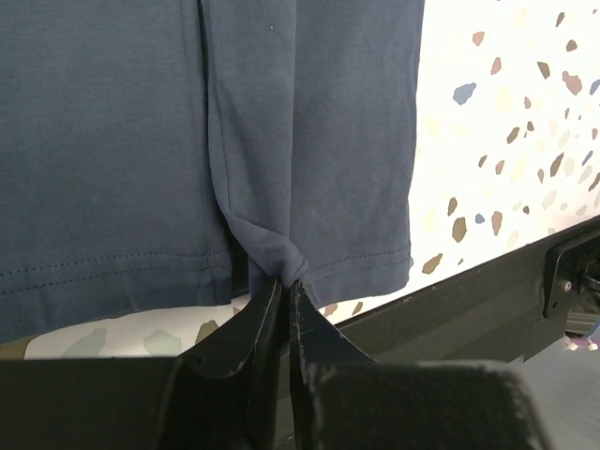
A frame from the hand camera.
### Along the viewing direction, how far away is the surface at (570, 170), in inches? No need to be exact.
12 inches

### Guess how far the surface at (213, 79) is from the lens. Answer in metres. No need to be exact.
0.14 metres

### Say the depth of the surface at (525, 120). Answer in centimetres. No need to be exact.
25 centimetres

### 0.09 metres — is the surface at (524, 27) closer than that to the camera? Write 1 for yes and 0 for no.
0

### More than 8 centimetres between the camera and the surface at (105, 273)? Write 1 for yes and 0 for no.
1

